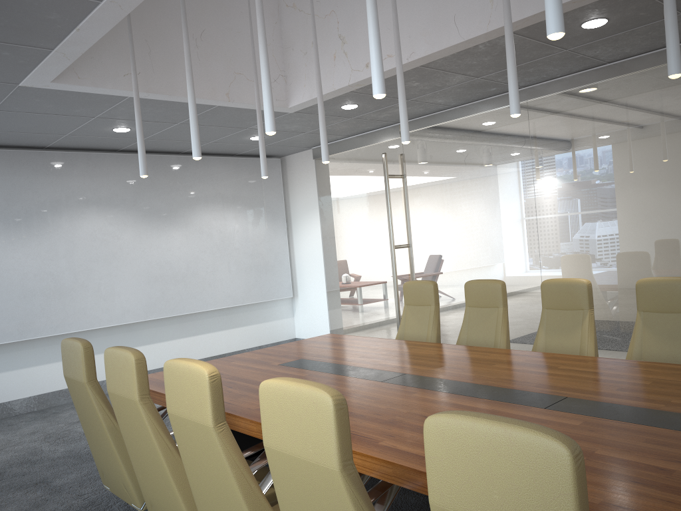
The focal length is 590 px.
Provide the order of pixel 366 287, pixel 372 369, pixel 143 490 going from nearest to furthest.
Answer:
pixel 143 490 → pixel 372 369 → pixel 366 287

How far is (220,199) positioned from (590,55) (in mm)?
5934

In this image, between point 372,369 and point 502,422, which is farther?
point 372,369

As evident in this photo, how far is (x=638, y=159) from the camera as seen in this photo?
241 inches

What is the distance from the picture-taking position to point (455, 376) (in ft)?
13.2

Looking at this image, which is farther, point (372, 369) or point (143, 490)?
point (372, 369)

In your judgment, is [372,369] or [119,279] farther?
[119,279]

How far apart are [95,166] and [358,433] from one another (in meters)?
6.74

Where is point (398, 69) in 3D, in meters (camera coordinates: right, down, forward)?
(0.47, -1.49, 4.73)

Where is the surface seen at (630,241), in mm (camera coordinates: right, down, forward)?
(3066, -151, 6243)

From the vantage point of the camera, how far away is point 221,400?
2.55m

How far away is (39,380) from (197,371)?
6456 mm

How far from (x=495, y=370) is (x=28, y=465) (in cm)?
455

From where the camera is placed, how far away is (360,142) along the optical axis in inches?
357

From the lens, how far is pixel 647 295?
4.46 m

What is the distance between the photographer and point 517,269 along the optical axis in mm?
7267

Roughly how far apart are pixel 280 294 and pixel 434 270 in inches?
127

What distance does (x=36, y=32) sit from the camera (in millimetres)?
4073

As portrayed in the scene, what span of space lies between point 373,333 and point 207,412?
684cm

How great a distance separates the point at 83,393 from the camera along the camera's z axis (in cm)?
378

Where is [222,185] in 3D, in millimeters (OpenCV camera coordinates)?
(-1938, -1141, 9680)

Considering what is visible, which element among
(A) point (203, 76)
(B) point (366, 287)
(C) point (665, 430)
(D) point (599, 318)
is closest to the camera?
(C) point (665, 430)

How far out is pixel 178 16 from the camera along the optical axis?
5.99m
